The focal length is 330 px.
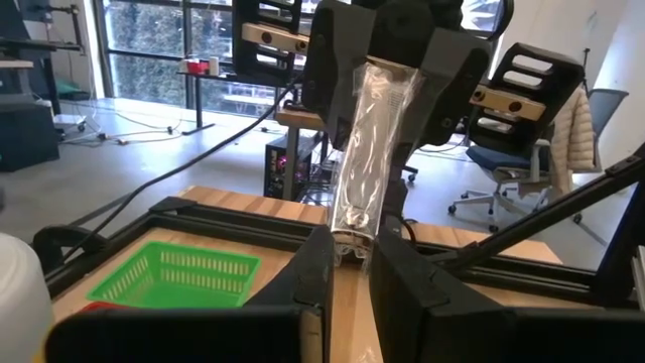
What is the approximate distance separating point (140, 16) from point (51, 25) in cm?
96.0

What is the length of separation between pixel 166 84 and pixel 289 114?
347.2 centimetres

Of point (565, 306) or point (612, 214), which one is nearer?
point (565, 306)

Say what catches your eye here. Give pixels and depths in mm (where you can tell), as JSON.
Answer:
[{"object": "long clear packet", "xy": [368, 151]}, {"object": "green basket", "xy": [181, 274], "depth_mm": 423}]

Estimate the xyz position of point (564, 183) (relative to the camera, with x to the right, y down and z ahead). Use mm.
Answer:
(1588, -12, 2139)

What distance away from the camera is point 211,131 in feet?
14.241

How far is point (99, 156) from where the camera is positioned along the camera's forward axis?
3.155 m

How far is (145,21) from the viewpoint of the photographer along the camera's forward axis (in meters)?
4.203

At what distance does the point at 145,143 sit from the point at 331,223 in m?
4.119

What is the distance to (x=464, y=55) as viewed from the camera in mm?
155

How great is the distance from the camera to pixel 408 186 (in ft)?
10.168

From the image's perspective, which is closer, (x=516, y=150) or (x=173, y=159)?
(x=516, y=150)

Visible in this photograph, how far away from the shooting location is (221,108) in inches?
175.03

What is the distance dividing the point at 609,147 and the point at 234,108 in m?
4.248

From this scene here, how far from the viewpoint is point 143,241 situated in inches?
20.23

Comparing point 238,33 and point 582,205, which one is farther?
point 582,205

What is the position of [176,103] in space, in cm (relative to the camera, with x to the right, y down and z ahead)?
(-205.4, -113.1, 451.1)

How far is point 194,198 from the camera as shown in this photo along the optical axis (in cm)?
68.1
